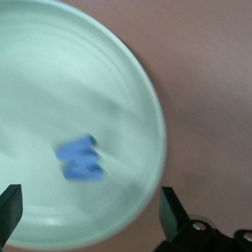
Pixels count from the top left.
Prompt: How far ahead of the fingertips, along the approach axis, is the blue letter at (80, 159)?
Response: about 0.025 m

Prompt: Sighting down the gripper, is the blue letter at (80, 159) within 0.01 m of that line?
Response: nope

